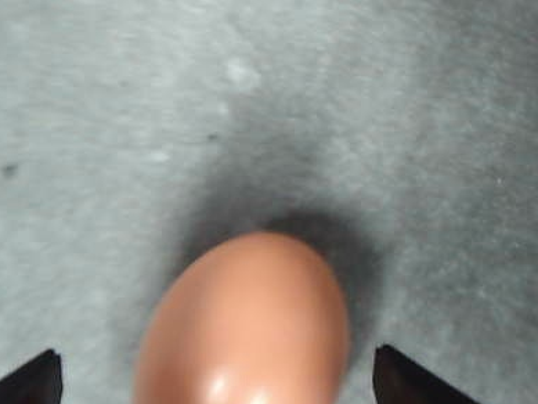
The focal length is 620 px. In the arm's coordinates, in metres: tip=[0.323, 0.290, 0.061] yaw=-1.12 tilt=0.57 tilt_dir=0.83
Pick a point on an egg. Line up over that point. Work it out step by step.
Egg: pixel (241, 365)
Going straight down, the gripper lands at: (222, 367)
Gap right in the image ≈ 0.004 m
Gap up in the image ≈ 0.001 m
Image right, in the arm's axes = (cos(yaw), sin(yaw)) = (cos(-1.12), sin(-1.12)) = (0.436, -0.900)
Image up, in the arm's axes = (-sin(yaw), cos(yaw)) = (0.900, 0.436)
Move = gap right · image right + gap up · image up = 0.004 · (0.436, -0.900) + 0.001 · (0.900, 0.436) = (0.003, -0.003) m
New position = tip + move = (0.323, 0.290) + (0.003, -0.003) = (0.326, 0.287) m
Length of the move = √(0.003² + (-0.003)²) = 0.004 m
Lined up before the move (within 0.02 m)? 0.004 < 0.02, so yes
